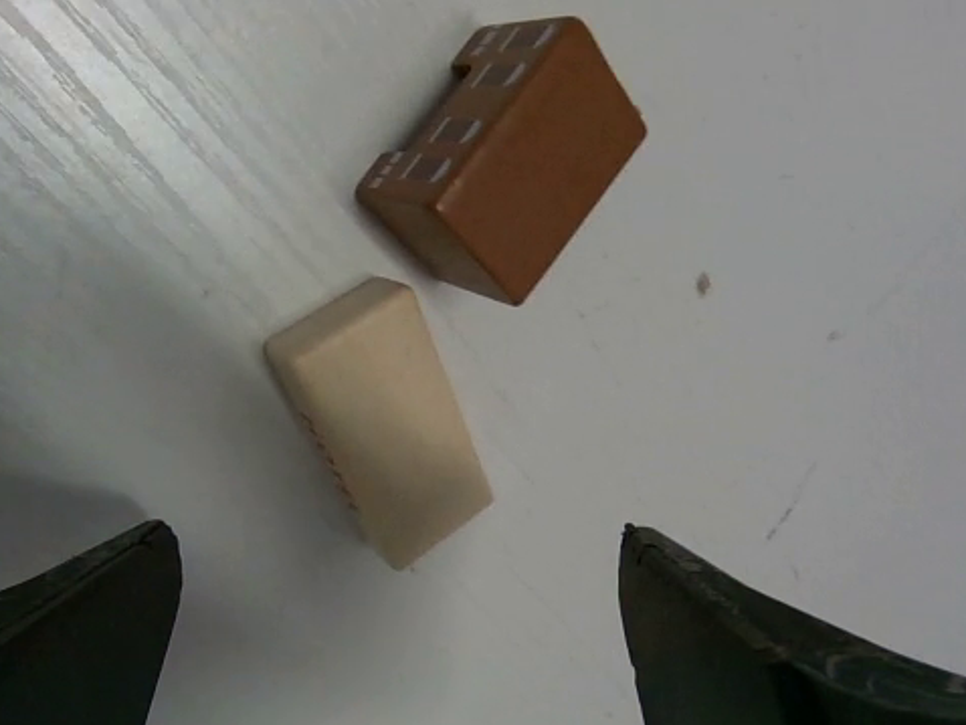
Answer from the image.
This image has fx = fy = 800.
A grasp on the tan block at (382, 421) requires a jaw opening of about 3 centimeters.
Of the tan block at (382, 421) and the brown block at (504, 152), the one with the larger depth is the tan block.
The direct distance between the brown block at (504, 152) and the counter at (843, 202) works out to 16 centimeters.
